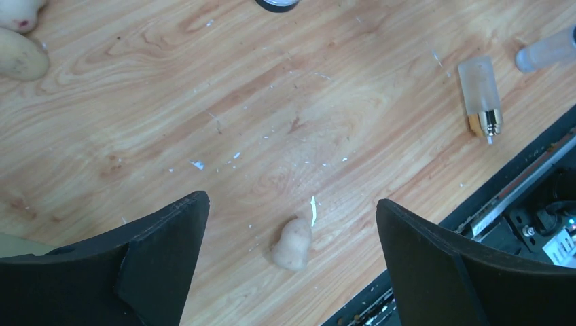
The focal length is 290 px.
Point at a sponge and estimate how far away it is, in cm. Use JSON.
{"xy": [293, 242], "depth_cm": 29.6}
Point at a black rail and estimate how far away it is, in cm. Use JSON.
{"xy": [517, 183], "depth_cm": 40.1}
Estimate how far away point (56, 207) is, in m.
0.28
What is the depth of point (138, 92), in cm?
30.7
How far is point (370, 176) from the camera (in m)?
0.35
